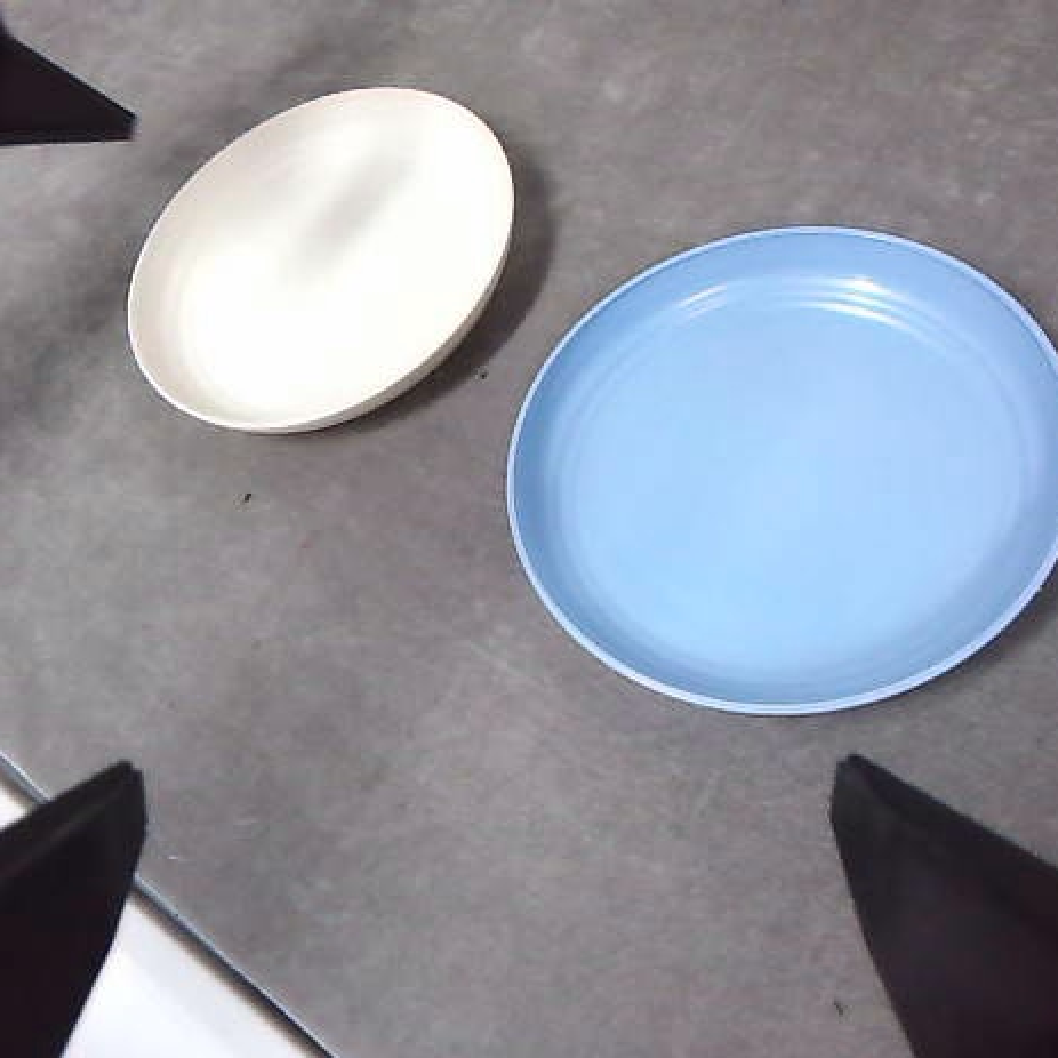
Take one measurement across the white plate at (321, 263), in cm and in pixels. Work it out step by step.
True span ≈ 19.7 cm
Opposite edges: (161, 392), (488, 130)
Span in pixels = √((488 - 161)² + (392 - 130)²) = 419 px
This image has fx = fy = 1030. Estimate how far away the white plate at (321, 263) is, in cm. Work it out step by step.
Depth = focal length · true span / span in pixels = 1030 · 19.7 / 419 = 48.4 cm
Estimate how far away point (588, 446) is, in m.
0.419
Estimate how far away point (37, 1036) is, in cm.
10.0
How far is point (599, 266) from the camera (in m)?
0.466
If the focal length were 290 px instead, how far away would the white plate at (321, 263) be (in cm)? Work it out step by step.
Depth = focal length · true span / span in pixels = 290 · 19.7 / 419 = 13.6 cm
